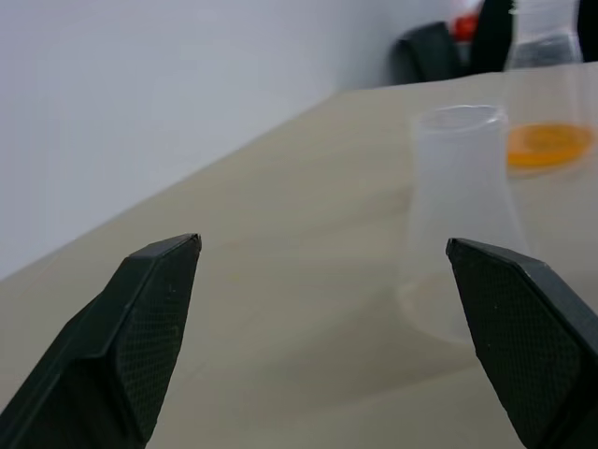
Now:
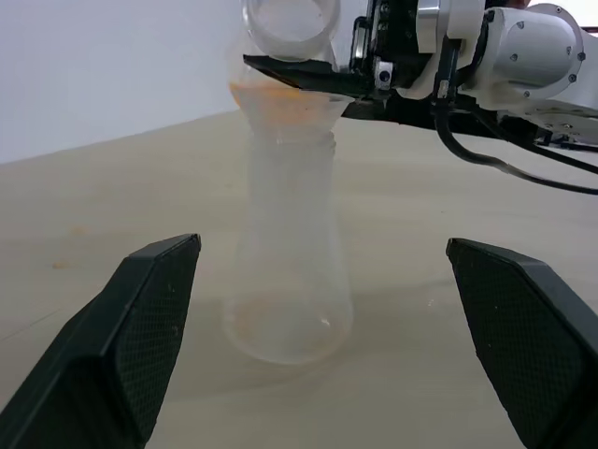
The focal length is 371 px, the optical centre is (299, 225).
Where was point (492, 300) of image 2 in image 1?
on the gripper
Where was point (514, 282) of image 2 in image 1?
on the gripper
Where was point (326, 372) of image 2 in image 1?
hidden
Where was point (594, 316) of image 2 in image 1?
on the gripper
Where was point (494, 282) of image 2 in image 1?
on the gripper
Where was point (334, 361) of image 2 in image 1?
hidden
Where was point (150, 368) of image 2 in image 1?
on the gripper
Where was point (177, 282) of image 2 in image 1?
on the gripper
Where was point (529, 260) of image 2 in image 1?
on the gripper
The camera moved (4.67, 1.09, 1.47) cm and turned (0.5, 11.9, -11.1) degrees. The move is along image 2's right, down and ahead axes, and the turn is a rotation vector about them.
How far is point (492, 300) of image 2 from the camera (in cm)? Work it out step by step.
In image 1: it moves with the camera, so can't triangulate
Estimated depth ≈ 8.0 cm
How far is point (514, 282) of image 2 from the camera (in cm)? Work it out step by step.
In image 1: it moves with the camera, so can't triangulate
Estimated depth ≈ 7.3 cm
